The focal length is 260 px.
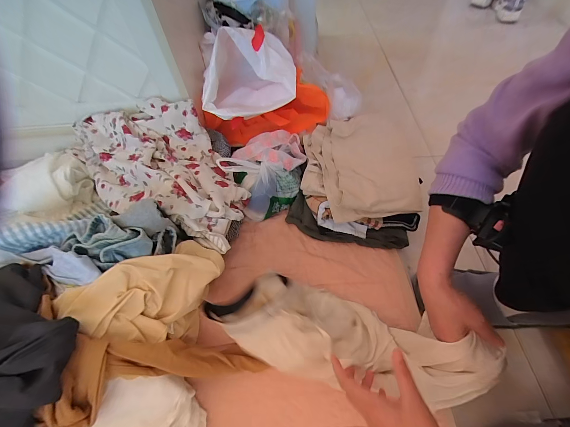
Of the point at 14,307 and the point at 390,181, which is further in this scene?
the point at 390,181

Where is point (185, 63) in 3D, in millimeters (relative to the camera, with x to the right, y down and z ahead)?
(-275, -413, 720)

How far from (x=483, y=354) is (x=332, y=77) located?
0.608 metres

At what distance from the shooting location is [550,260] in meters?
0.394

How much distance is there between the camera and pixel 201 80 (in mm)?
770

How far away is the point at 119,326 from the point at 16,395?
0.115 m

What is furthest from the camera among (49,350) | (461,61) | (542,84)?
(461,61)

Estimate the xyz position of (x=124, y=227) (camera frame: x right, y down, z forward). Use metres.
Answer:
(-0.233, 0.020, 0.380)

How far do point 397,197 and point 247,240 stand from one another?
1.111 feet

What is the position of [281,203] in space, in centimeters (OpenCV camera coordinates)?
(-0.8, -2.4, 61.8)

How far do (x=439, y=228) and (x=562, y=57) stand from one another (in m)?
0.210

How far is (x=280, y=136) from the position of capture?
654mm

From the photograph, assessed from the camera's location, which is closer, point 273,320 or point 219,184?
point 273,320

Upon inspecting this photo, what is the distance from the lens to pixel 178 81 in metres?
0.626

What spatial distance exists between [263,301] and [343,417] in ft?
0.746

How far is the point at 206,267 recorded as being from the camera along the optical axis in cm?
46.6

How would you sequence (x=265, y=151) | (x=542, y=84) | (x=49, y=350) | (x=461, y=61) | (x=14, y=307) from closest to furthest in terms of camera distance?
(x=542, y=84) < (x=49, y=350) < (x=14, y=307) < (x=265, y=151) < (x=461, y=61)

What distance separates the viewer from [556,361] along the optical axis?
1.538 ft

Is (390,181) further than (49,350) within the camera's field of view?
Yes

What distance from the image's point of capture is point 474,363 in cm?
34.8

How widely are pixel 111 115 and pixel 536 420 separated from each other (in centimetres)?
103.3

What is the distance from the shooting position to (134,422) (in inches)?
14.94

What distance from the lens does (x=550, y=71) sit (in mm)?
228
